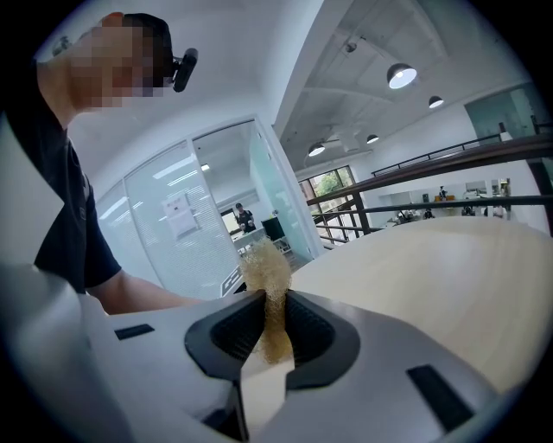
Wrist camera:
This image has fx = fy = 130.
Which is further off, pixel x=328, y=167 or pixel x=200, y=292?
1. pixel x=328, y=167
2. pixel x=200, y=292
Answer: 1. pixel x=328, y=167
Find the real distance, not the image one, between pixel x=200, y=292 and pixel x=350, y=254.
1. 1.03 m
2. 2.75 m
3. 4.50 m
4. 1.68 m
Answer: 4. 1.68 m
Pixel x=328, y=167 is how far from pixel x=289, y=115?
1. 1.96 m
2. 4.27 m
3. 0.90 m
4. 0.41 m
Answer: 2. 4.27 m
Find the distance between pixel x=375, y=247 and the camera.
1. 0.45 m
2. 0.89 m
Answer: 1. 0.45 m
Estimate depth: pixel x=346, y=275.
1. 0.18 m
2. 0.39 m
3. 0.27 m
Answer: 2. 0.39 m
